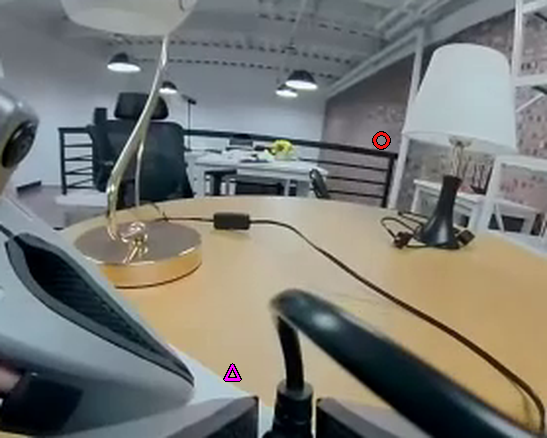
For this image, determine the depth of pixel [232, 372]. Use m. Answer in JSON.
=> {"answer_m": 0.171}
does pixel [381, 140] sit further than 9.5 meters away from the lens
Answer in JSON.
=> {"answer": false}
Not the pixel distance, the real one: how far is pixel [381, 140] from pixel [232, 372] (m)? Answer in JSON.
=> {"answer_m": 4.394}
